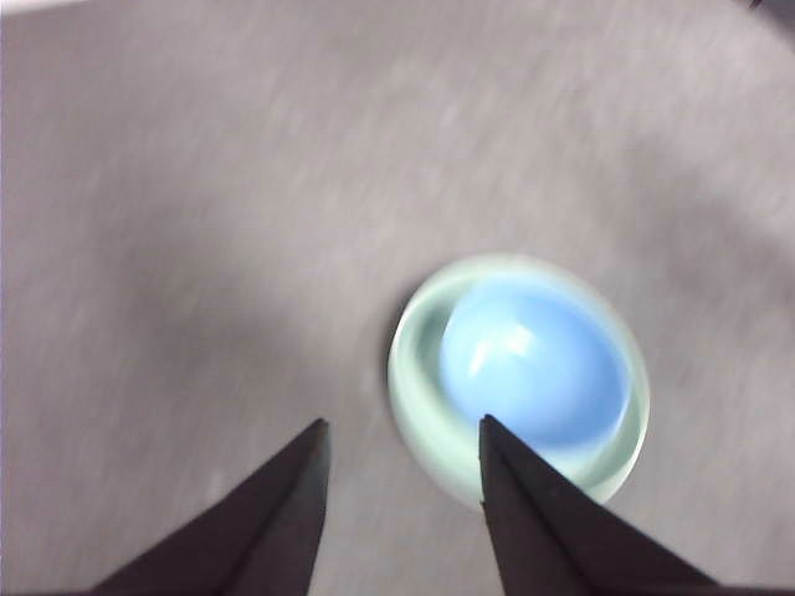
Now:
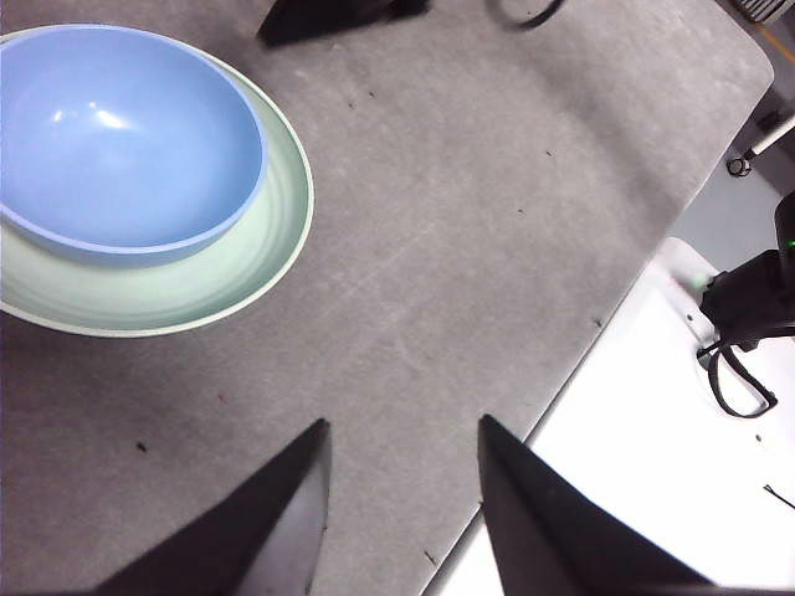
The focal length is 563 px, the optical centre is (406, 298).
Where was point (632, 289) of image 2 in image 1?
out of view
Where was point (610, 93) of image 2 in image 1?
out of view
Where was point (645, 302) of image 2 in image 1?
out of view
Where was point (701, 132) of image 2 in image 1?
out of view
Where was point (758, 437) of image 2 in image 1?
out of view
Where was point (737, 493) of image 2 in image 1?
out of view
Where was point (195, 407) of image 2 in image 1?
out of view
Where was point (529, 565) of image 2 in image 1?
on the gripper
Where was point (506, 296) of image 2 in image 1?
hidden
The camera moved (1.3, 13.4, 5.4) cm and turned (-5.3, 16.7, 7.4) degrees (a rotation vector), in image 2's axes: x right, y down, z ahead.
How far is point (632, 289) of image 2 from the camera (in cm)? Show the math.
Match in image 1: out of view, so can't triangulate
Depth ≈ 47.0 cm
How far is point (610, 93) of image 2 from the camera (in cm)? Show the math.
Match in image 1: out of view, so can't triangulate
Depth ≈ 57.8 cm
